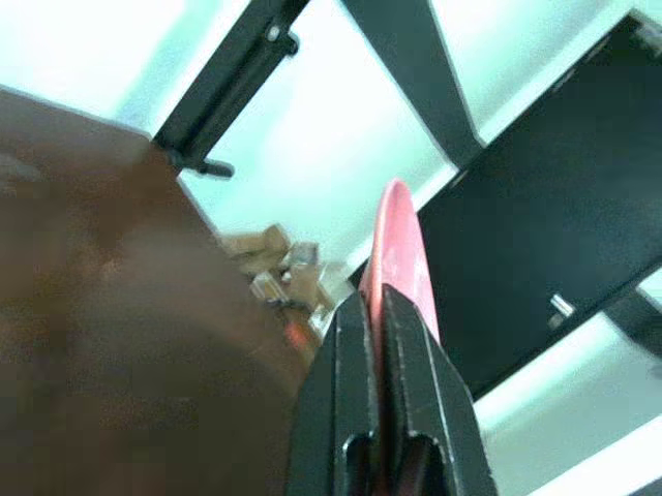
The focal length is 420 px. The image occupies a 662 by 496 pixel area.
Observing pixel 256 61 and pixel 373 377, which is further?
pixel 256 61

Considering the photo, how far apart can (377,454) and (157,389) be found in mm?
226

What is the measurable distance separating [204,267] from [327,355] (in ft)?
1.061

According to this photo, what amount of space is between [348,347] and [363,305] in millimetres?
17

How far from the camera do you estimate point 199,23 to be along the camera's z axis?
0.706 metres

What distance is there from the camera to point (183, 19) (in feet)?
2.242

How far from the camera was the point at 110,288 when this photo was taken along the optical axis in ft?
0.937

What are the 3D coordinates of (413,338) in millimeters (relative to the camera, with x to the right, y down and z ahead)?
(16, 18, 85)

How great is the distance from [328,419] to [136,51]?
0.768 m

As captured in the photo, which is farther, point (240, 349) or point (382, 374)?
point (240, 349)

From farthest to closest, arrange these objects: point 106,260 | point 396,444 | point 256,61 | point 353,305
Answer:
point 256,61
point 106,260
point 353,305
point 396,444

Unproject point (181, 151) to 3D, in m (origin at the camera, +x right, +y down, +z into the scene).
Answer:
(-0.262, -0.163, 0.716)

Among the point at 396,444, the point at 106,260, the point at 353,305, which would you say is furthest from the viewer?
the point at 106,260

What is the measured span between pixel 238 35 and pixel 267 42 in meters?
0.045

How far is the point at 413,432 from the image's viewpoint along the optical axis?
0.219ft

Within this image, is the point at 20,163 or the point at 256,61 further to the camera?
the point at 256,61

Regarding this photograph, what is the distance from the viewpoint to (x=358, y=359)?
8.1 centimetres

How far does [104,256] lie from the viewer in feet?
0.996

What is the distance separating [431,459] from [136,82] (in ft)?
2.666

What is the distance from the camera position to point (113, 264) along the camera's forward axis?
11.98 inches

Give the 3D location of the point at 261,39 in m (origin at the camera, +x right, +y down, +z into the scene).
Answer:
(-0.113, -0.317, 0.641)

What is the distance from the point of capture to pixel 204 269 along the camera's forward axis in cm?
38.3

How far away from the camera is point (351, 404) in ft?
0.234
